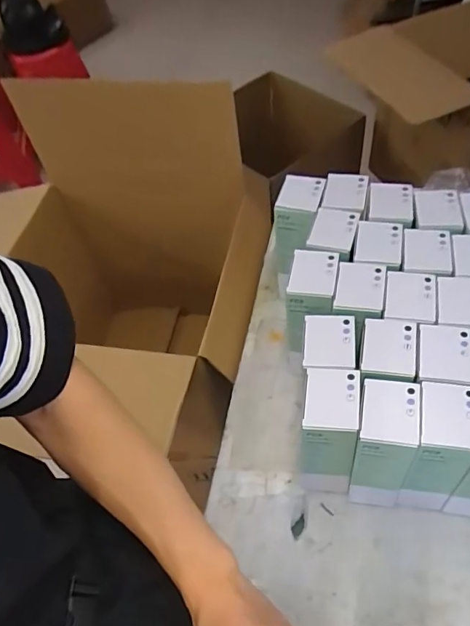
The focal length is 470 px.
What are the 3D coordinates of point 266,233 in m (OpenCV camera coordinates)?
(0.073, -0.160, 1.073)

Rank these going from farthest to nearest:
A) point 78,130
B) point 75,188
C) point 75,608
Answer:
point 75,188 → point 78,130 → point 75,608

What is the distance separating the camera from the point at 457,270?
0.618 m

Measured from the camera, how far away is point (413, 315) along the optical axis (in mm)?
581

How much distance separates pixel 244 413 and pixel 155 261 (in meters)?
0.691

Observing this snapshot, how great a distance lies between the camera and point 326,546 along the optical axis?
58.3 centimetres

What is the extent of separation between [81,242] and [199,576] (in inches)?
44.01

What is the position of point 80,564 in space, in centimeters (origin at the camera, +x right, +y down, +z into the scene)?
(-12.6, 20.5, 35.7)

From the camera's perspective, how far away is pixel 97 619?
1.128 feet

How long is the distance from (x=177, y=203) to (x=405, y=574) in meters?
0.889

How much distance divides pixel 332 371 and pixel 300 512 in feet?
0.741

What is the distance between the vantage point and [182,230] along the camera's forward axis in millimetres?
1208

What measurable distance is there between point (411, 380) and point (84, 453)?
35.6 cm

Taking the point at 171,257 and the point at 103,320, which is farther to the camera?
the point at 103,320

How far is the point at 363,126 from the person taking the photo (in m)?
1.626

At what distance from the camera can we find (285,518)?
617 mm

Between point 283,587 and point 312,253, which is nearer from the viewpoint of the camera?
point 283,587

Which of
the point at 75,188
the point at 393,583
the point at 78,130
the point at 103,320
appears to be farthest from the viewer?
the point at 103,320

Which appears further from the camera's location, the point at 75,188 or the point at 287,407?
the point at 75,188

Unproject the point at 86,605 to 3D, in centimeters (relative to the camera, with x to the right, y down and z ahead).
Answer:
(-11.8, 23.3, 34.4)

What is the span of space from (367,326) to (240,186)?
21.02 inches

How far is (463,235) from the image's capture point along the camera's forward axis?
2.174 ft

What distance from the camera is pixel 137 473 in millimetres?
386
